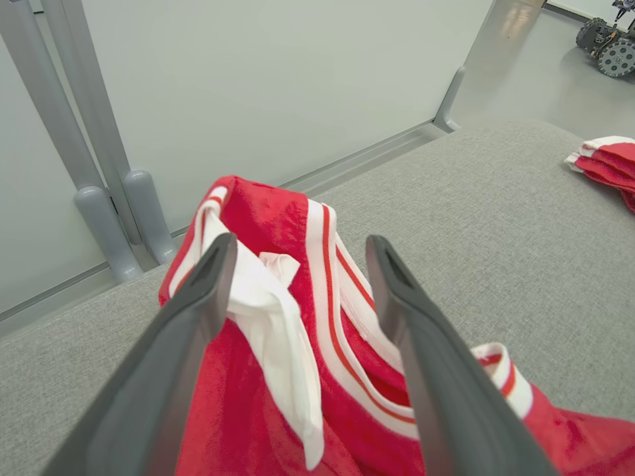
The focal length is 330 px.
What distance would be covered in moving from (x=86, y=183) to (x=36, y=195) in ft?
0.199

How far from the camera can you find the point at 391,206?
31.3 centimetres

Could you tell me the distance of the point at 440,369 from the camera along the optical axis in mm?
68

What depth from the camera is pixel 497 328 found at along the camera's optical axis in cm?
23.0

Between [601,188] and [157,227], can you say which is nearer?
[601,188]

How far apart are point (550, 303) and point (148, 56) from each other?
48.3 cm

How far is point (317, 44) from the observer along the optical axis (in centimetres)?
53.4

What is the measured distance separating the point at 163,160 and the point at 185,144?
0.043m

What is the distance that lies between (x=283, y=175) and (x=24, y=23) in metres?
0.492

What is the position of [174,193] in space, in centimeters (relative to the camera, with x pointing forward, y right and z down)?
(53.5, -24.6, -7.8)

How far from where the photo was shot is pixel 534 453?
5.4cm

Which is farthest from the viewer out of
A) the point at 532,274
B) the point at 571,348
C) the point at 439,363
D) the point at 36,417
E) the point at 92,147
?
the point at 92,147

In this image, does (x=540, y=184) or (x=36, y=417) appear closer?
(x=36, y=417)

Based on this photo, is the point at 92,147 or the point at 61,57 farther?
the point at 92,147

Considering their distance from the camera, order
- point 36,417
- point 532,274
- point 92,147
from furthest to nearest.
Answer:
1. point 92,147
2. point 532,274
3. point 36,417

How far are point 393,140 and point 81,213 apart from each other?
82.1cm

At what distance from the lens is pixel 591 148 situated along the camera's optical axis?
383mm

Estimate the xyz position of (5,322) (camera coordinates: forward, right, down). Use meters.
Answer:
(0.458, -0.492, 0.136)

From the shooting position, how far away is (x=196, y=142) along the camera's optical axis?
497 mm

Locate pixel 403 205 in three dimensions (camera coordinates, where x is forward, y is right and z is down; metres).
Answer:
(0.315, 0.083, -0.032)

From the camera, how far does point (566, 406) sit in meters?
0.202

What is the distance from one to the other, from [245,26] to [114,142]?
24.2 cm

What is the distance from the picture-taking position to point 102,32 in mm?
318
